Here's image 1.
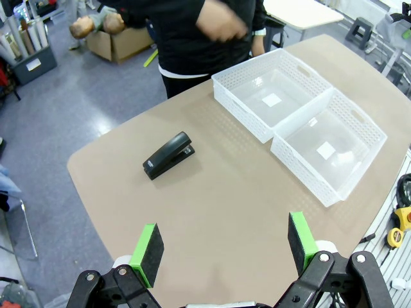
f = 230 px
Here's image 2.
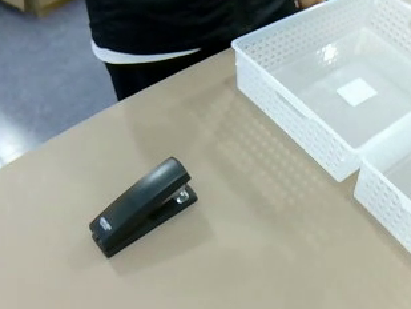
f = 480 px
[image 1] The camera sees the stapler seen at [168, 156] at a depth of 47.5cm.
